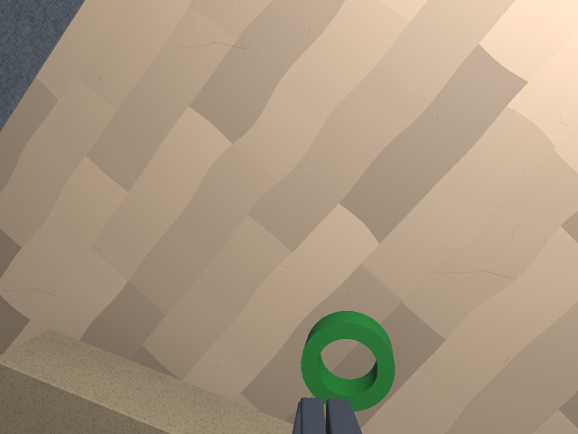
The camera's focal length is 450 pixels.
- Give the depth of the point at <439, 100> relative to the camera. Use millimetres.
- 233 millimetres.
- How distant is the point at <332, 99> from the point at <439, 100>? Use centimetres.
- 5.5 centimetres.
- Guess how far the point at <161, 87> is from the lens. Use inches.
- 10.1 inches.
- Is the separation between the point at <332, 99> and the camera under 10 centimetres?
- No.
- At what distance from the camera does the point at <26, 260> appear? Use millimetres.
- 284 millimetres.
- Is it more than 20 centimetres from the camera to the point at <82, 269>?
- Yes.
